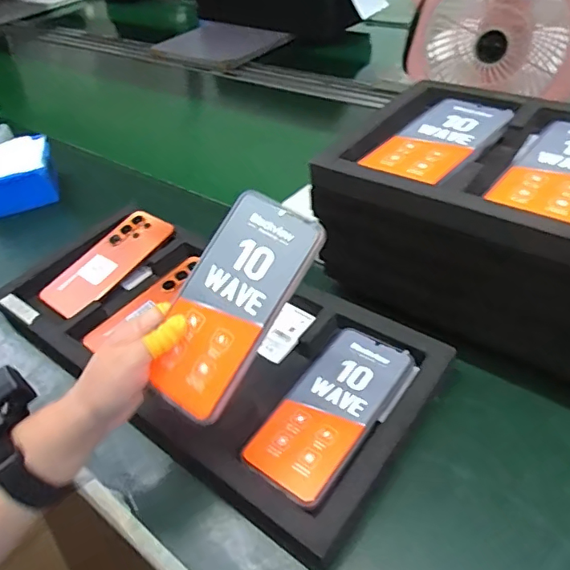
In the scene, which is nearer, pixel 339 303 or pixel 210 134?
pixel 339 303

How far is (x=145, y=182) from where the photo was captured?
31.68 inches

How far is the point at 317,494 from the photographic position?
388mm

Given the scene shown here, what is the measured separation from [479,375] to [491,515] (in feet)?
0.415

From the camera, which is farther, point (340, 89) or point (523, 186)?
point (340, 89)

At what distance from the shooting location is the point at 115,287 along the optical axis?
59.2 cm

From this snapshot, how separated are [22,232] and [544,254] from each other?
2.246 feet

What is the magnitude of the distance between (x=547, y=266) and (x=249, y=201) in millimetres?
227

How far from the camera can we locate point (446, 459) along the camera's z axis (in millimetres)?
420

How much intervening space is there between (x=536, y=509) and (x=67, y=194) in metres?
0.797

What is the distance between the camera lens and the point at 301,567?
0.368m

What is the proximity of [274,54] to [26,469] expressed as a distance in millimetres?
1265

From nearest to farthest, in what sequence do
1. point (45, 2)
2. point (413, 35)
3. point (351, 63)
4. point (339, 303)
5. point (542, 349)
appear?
1. point (542, 349)
2. point (339, 303)
3. point (413, 35)
4. point (351, 63)
5. point (45, 2)

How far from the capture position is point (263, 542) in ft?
1.271

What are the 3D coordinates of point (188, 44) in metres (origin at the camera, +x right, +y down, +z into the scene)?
(-0.274, -0.681, 1.405)

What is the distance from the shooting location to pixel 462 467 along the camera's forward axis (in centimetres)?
41.5

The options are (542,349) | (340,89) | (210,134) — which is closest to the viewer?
(542,349)

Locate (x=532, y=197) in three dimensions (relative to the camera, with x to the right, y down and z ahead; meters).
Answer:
(0.194, -0.068, 0.392)

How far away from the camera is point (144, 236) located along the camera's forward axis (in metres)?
0.639

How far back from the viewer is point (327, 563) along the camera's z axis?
0.367m

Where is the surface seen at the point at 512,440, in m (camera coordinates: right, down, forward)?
(0.193, 0.132, 0.426)

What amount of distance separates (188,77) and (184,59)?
2.68 inches

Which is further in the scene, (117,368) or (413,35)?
(413,35)
